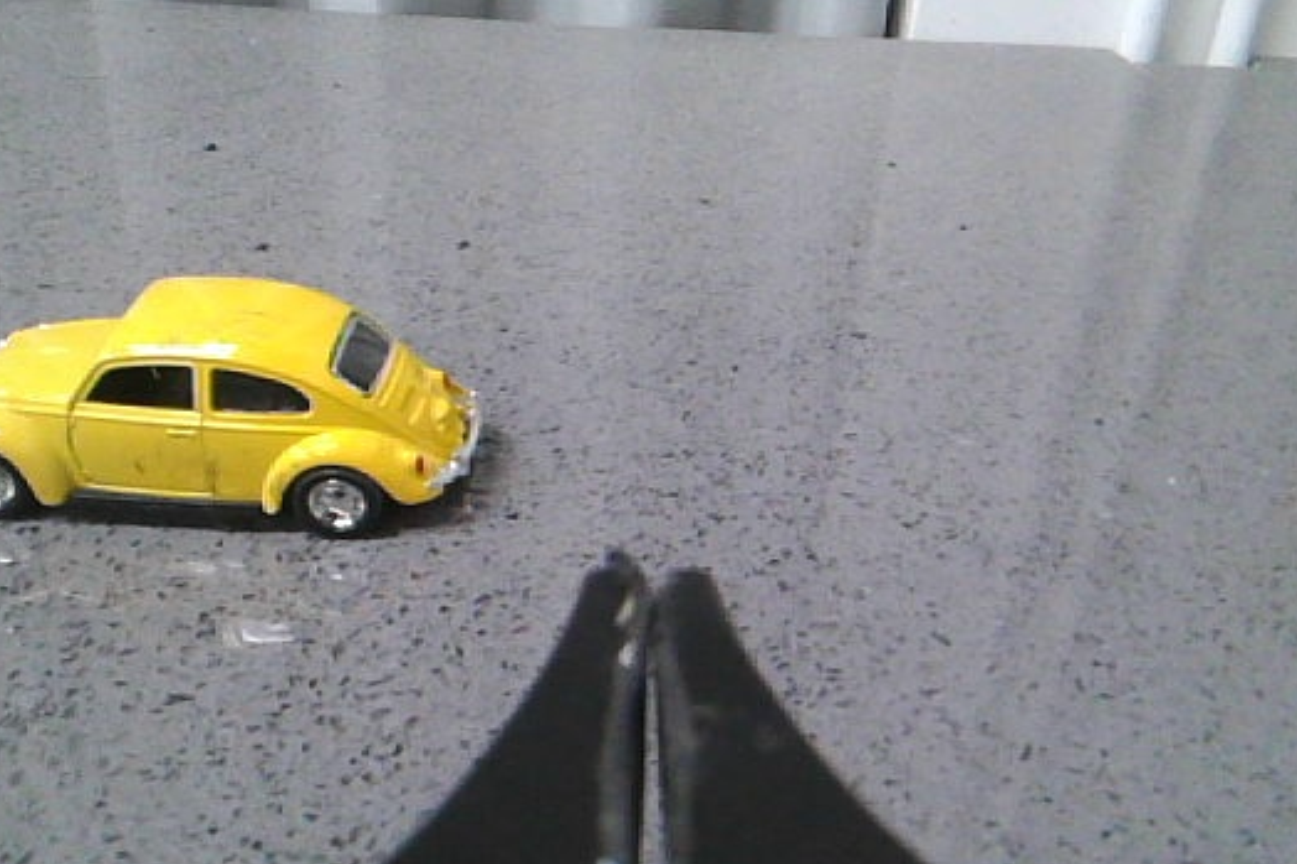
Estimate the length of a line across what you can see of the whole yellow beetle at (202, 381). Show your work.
Actual span ≈ 4.6 cm
Endpoints: (196, 501), (208, 279)
Span in pixels = sqrt((208 - 196)^2 + (501 - 279)^2) = 222 px
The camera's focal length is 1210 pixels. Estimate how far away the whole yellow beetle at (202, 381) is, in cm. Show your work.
Distance = focal length * actual span / span in pixels = 1210 * 4.6 / 222 = 25.1 cm
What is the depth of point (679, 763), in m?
0.08
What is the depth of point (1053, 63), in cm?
62.2
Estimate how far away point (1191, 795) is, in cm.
20.0
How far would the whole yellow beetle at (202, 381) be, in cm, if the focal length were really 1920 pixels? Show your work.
Distance = focal length * actual span / span in pixels = 1920 * 4.6 / 222 = 39.8 cm
